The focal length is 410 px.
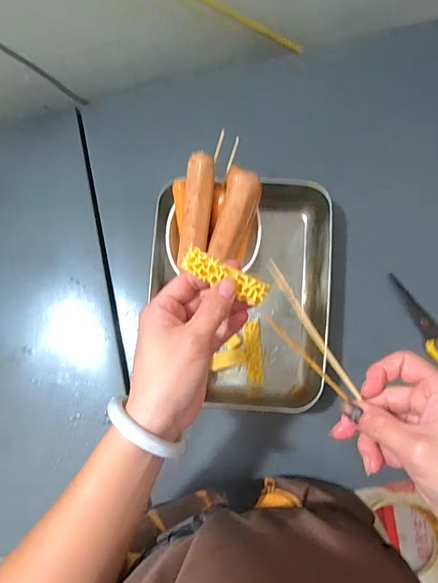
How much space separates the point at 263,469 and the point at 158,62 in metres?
0.56

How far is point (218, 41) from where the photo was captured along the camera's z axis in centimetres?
60.4

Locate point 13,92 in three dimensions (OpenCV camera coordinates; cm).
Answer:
(-31.7, -30.3, 67.0)

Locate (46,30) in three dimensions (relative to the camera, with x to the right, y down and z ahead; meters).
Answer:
(-0.217, -0.326, 0.556)

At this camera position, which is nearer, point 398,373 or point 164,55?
point 398,373

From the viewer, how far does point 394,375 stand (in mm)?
292

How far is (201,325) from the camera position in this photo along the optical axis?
292mm

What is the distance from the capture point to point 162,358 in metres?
0.29

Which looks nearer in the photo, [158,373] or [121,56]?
[158,373]

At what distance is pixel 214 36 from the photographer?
600 mm

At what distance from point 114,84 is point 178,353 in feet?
1.59

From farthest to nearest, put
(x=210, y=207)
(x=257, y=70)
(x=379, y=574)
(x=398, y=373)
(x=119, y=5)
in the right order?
(x=257, y=70)
(x=119, y=5)
(x=210, y=207)
(x=398, y=373)
(x=379, y=574)

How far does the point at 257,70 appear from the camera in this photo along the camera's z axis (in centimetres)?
62.6

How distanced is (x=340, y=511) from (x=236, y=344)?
204 mm

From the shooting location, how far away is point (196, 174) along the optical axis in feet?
1.36

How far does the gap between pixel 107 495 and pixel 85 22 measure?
577 millimetres

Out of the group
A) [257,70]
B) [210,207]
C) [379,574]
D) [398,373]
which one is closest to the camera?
[379,574]

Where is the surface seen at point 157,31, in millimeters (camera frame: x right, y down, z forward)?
(-82, -345, 590)

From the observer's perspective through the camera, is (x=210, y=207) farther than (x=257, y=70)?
No

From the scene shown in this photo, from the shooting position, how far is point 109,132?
64.5cm

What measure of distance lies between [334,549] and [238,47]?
0.62m

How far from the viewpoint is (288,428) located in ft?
1.52

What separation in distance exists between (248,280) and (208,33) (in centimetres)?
44.1
